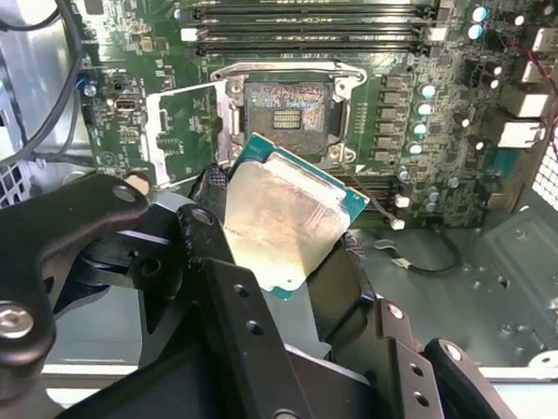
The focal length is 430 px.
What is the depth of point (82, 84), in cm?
28.6
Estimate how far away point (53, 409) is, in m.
0.061
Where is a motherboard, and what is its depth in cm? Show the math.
Pixel: (412, 93)
Edges: (83, 109), (546, 109)
Apparent size = 546 - 83 = 463 px
Actual size ≈ 30.1 cm
Depth = focal length * actual size / apparent size = 430 * 30.1 / 463 = 28.0 cm
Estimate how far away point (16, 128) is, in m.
0.233
